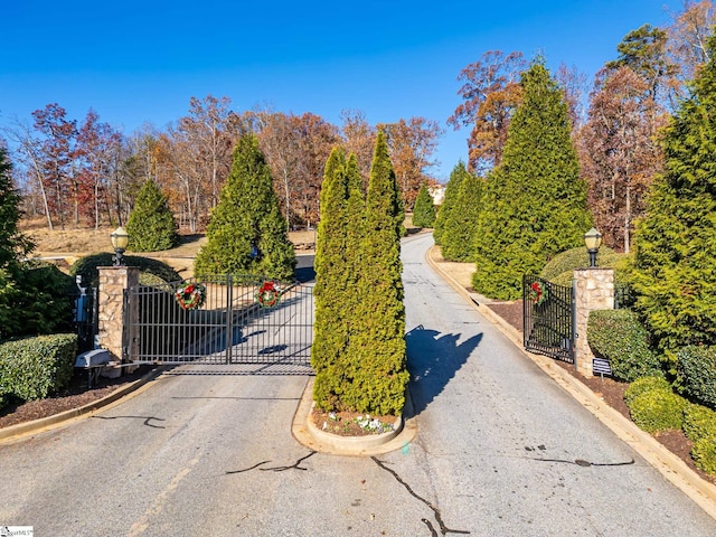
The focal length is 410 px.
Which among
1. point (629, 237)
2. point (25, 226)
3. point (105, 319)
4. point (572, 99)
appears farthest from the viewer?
point (25, 226)

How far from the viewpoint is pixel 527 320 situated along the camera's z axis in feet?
32.5

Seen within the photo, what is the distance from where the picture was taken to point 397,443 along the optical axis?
16.8ft

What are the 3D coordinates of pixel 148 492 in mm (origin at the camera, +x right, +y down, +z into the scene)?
(-2072, 2215, 4023)

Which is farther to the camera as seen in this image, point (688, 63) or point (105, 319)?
point (688, 63)

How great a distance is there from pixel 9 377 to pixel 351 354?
4.82 metres

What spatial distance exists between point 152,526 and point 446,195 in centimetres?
3261

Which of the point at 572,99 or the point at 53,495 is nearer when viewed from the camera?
the point at 53,495

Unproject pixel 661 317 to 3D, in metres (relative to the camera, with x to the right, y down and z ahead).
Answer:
(4.19, 0.67, 5.62)

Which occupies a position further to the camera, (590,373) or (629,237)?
(629,237)

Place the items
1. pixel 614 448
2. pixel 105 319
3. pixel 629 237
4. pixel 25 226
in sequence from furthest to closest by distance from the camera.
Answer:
1. pixel 25 226
2. pixel 629 237
3. pixel 105 319
4. pixel 614 448

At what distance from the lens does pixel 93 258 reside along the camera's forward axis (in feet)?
33.3

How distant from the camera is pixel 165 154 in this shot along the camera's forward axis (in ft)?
144

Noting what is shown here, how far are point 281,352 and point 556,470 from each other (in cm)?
618

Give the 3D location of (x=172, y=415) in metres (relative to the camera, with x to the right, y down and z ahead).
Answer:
(-2.73, 2.17, 6.00)

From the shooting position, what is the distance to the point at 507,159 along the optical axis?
1493 cm

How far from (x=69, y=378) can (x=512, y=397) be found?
7144 mm

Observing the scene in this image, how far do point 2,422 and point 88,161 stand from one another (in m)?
39.1

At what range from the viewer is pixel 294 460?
4.69 meters

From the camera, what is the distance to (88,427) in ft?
18.1

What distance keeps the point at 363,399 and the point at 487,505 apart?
6.63 ft

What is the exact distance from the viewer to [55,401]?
6016mm

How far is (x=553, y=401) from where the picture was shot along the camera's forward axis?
660 cm
